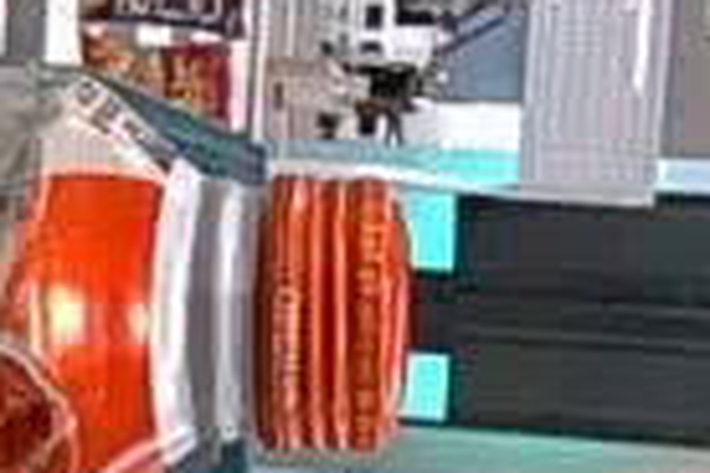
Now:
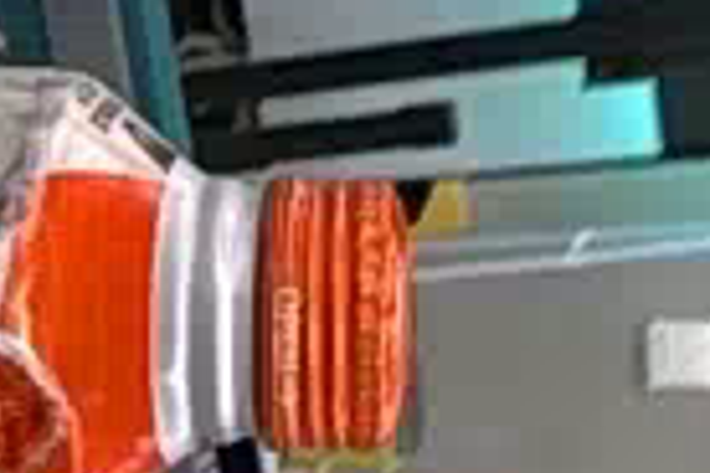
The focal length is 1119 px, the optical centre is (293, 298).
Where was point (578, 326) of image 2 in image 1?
out of view
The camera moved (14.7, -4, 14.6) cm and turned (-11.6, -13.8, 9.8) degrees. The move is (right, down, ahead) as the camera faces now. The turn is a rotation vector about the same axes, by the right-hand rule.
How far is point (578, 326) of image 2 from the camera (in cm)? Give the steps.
In image 1: out of view, so can't triangulate
Depth by eye ~ 211.0 cm
